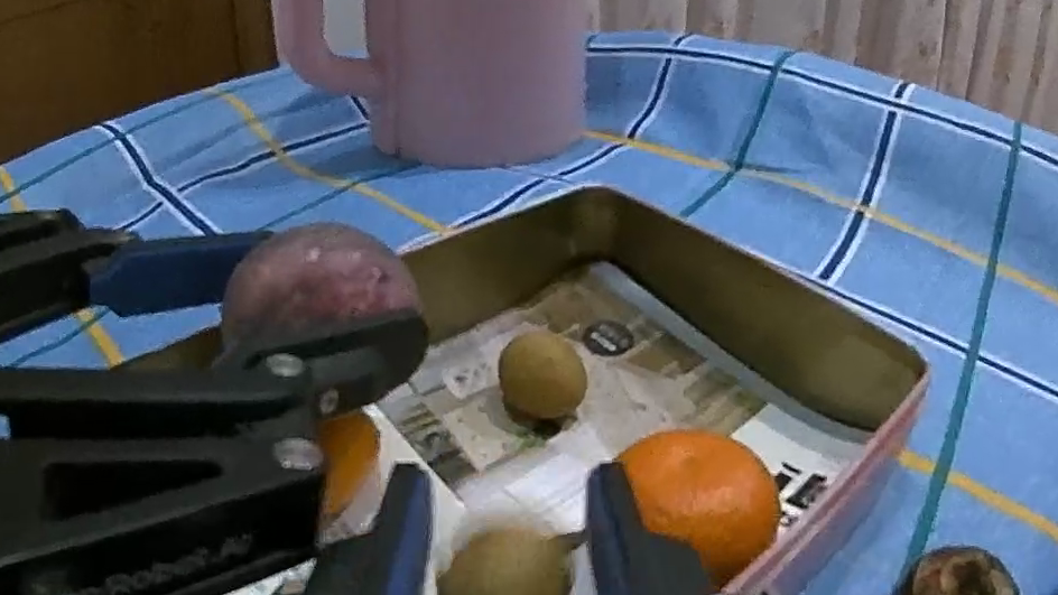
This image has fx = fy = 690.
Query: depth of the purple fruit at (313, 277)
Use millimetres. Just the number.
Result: 152
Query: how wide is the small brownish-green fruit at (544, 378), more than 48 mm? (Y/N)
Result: N
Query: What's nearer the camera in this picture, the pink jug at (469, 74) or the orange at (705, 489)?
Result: orange
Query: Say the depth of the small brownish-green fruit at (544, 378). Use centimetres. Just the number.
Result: 21.2
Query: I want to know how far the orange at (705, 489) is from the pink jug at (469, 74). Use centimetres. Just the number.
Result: 28.6
